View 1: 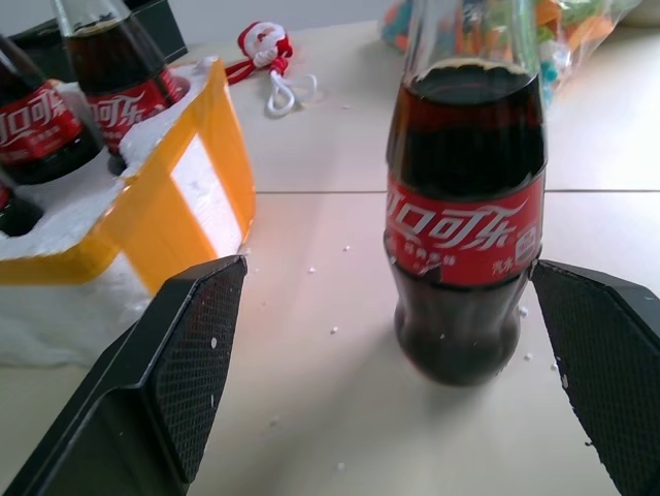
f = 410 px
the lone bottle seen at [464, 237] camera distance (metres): 0.13
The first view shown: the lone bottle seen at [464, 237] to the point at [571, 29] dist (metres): 0.35
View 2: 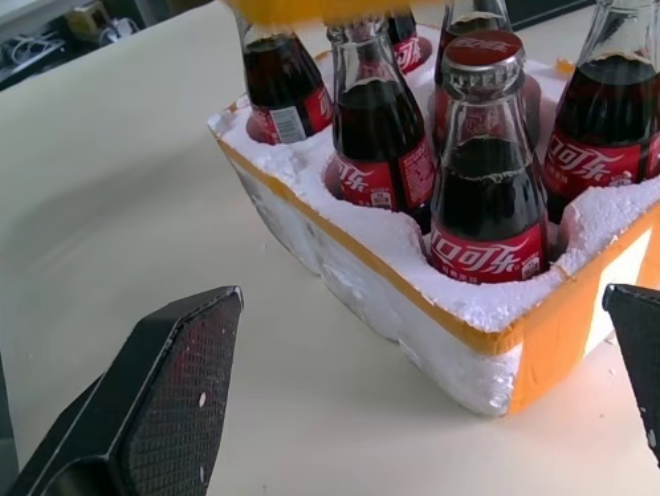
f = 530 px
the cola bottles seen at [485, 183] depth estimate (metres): 0.19
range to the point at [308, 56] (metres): 0.32
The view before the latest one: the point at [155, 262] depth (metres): 0.19
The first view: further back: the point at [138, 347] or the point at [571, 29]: point at [571, 29]
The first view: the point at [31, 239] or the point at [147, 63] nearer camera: point at [31, 239]
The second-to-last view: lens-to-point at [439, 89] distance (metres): 0.11
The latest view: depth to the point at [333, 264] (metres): 0.31
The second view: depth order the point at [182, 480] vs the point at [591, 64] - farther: point at [591, 64]
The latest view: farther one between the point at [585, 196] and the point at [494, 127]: point at [585, 196]
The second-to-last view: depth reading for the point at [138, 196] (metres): 0.18
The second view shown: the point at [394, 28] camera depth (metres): 0.34
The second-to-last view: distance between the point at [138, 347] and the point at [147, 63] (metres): 0.21
